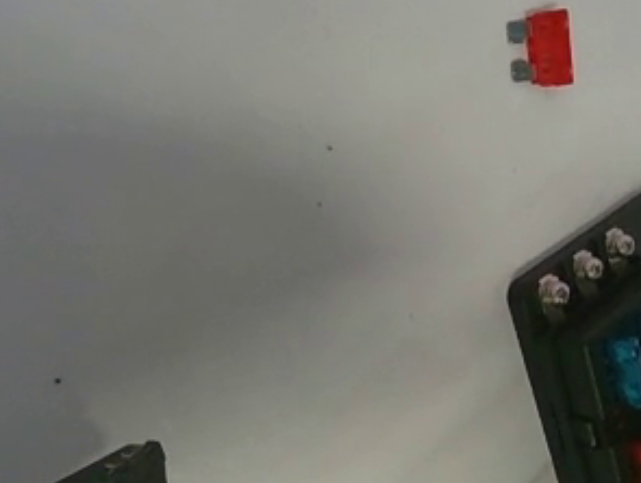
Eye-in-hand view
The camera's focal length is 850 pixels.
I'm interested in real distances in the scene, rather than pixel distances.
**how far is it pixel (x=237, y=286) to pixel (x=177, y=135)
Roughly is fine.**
31 mm.

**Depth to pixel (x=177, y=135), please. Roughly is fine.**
166 mm.

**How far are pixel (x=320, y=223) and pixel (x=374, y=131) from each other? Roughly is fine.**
25 mm.

